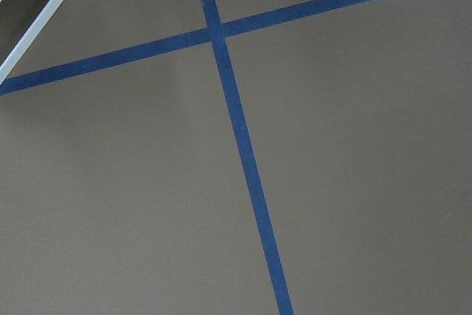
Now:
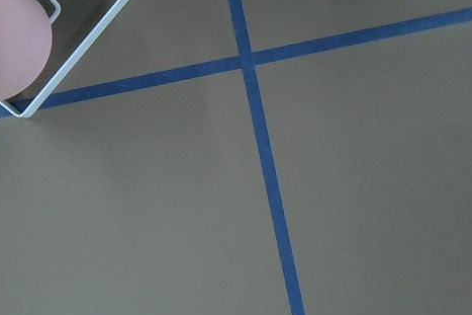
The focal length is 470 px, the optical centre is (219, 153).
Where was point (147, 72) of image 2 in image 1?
[108, 50]
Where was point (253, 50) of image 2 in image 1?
[222, 20]
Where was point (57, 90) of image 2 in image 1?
[12, 75]
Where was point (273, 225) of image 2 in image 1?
[252, 208]
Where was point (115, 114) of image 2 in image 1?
[77, 98]
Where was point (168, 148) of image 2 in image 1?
[136, 132]
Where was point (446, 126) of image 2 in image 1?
[432, 93]
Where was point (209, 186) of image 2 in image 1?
[182, 171]
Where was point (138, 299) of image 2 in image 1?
[114, 293]
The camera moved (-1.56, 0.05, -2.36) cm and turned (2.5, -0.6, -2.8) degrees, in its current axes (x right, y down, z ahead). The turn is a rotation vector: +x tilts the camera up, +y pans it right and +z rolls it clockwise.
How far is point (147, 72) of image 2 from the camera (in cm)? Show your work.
Match in image 1: (108, 50)
Lens distortion: small
Corrected for the turn = (108, 50) rotated by (-2.5, 0.6, 2.8) degrees = (119, 66)
Parallax in x = 119 - 147 = -28 px
Pixels from centre = 119 - 219 = -100 px
Depth = (focal length × move right - pixels from centre × move ahead) / parallax = (470 × (-1.56) - (-100) × (-2.36)) / (-28) = (-733.2 - 236) / (-28) = -969.2 / (-28) = 34.6 cm
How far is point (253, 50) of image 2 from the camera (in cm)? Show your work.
Match in image 1: (222, 20)
Lens distortion: small
Corrected for the turn = (222, 20) rotated by (-2.5, 0.6, 2.8) degrees = (233, 42)
Parallax in x = 233 - 253 = -20 px
Pixels from centre = 233 - 219 = 14 px
Depth = (focal length × move right - pixels from centre × move ahead) / parallax = (470 × (-1.56) - 14 × (-2.36)) / (-20) = (-733.2 - (-33.04)) / (-20) = -700.16 / (-20) = 35.0 cm
